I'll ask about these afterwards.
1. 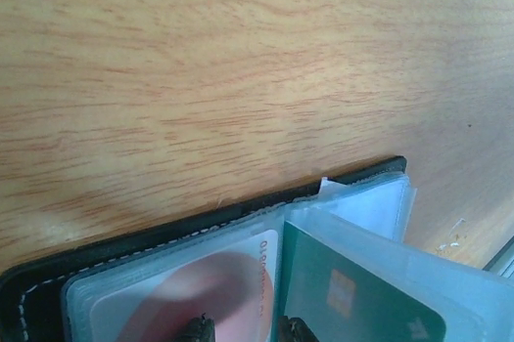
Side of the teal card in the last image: right.
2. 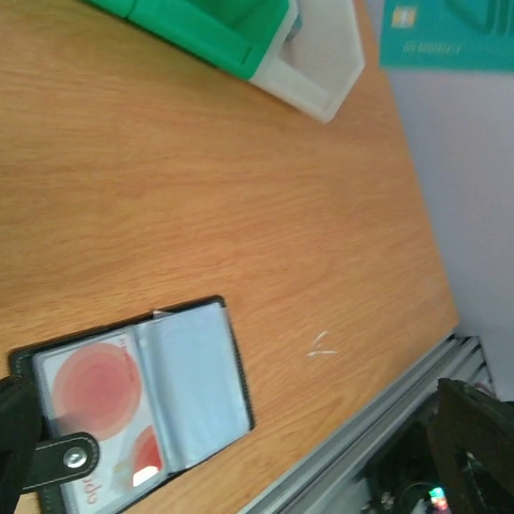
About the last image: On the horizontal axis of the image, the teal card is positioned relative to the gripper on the right.
